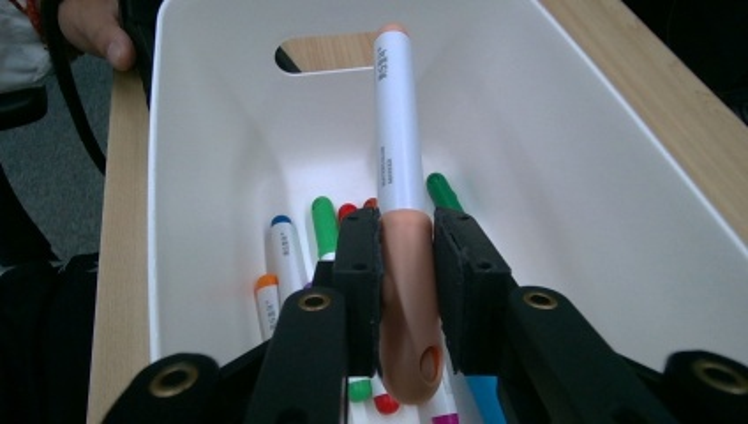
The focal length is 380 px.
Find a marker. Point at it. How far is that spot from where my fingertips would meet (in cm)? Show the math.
Where the fingertips would meet: pixel (403, 234), depth ≈ 11.2 cm
Marker: pixel (286, 257), depth ≈ 24.6 cm
Ahead = object depth - fingertip depth = 24.6 - 11.2 = 13.4 cm
Right of the fingertips ≈ -6.4 cm
Down from the fingertips ≈ 2.2 cm
Straight-line distance = sqrt(ahead^2 + right^2 + down^2) = sqrt(13.4^2 + (-6.4)^2 + 2.2^2) = 15.0 cm
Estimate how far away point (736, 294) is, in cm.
13.2
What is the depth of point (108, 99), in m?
1.12
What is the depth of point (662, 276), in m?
0.16
